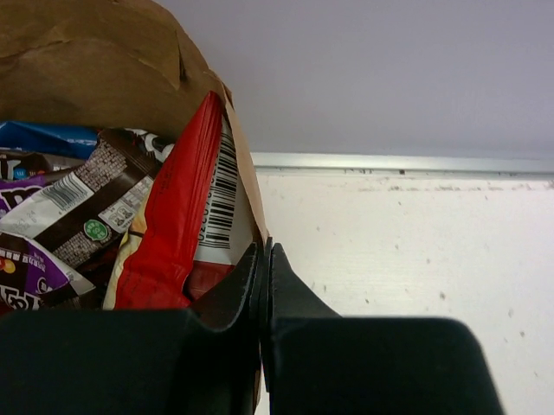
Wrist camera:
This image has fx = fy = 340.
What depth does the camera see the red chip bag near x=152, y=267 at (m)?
0.159 metres
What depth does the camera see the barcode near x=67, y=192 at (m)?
0.208 metres
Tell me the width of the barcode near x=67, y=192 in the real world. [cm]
2.1 centimetres
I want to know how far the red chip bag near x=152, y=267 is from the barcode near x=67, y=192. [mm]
95 millimetres
